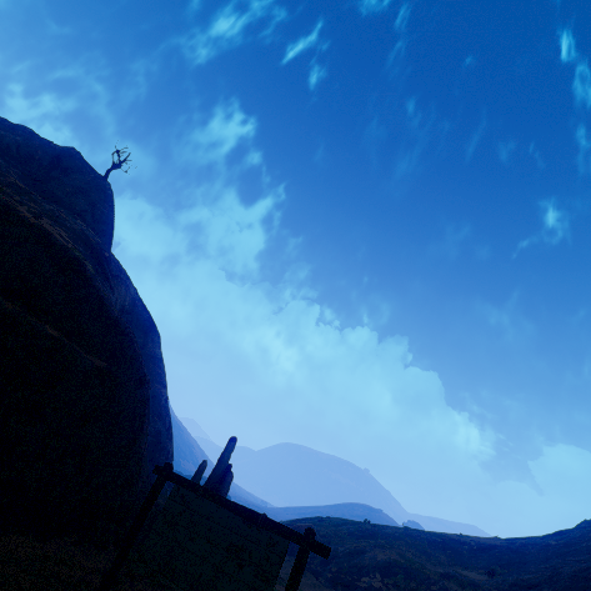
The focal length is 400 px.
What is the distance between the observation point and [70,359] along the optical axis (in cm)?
1062

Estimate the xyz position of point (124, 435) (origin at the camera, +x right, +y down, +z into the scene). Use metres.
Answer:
(-5.02, 4.07, 12.40)

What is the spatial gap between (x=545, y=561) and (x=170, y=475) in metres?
36.7

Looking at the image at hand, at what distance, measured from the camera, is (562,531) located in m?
42.1

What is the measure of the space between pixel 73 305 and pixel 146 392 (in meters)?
3.73

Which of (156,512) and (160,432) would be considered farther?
(160,432)

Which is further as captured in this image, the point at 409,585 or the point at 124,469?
the point at 409,585

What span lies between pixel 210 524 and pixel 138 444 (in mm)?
7334

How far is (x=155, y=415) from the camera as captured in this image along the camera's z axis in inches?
1220

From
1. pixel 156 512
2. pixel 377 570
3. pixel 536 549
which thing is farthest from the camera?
pixel 536 549

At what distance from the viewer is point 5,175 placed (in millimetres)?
20931

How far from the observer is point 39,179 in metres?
29.1

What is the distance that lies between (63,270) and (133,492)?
7307 mm

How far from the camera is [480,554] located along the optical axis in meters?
36.9

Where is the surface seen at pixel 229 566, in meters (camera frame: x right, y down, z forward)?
(-0.96, 3.98, 6.31)

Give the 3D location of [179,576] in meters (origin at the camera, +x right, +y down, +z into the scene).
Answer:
(-1.73, 4.21, 6.48)

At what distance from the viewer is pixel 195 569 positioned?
6455mm

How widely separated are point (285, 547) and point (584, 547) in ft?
121

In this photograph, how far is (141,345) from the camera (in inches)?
1259

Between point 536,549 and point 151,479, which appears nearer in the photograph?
point 151,479

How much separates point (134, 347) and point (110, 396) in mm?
2524

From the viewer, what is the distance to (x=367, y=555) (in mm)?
31481

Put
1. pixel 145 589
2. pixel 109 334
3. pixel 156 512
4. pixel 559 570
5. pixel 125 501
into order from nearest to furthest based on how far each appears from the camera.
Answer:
pixel 145 589, pixel 125 501, pixel 109 334, pixel 156 512, pixel 559 570
